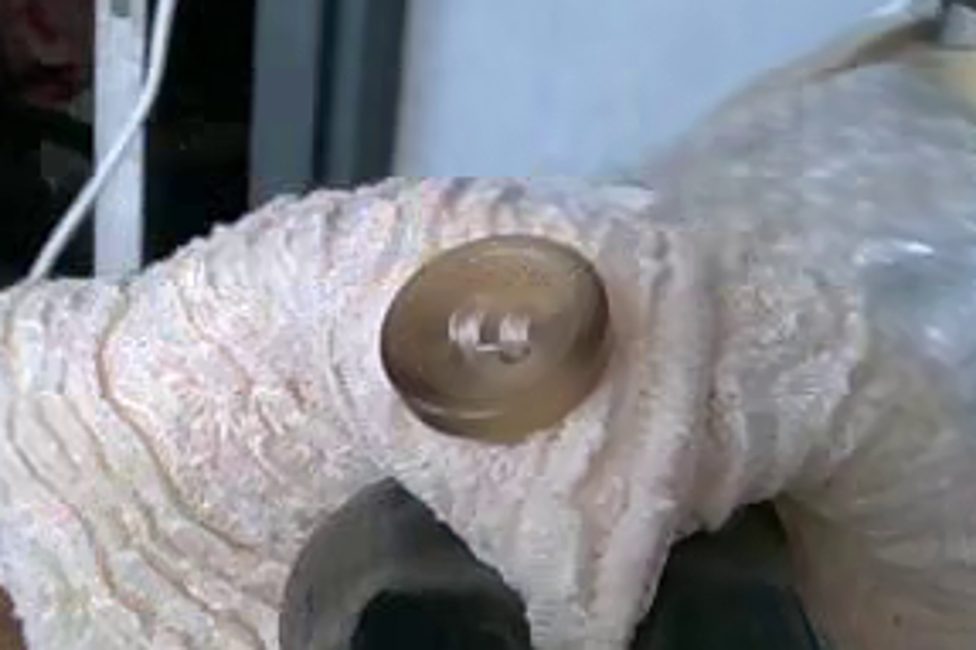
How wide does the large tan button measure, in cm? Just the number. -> 1.3
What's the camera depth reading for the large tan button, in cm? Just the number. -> 7.9
